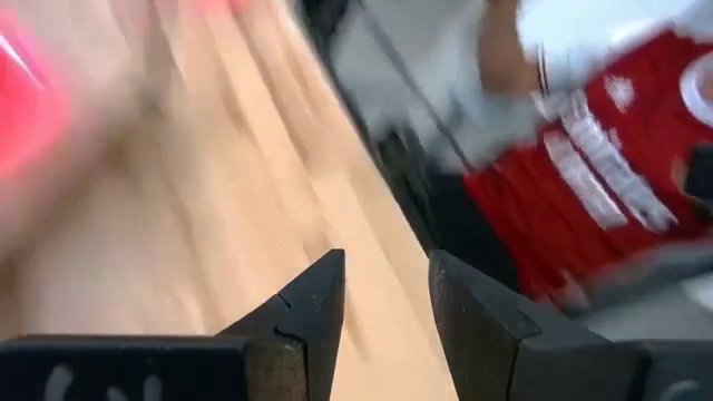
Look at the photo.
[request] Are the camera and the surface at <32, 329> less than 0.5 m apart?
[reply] Yes
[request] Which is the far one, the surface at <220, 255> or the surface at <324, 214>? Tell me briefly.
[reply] The surface at <324, 214>.
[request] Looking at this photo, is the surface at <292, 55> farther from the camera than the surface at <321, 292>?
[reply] Yes
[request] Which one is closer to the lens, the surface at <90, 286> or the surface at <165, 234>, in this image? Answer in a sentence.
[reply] The surface at <90, 286> is nearer.
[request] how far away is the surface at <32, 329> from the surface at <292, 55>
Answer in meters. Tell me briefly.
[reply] roughly 0.408 m
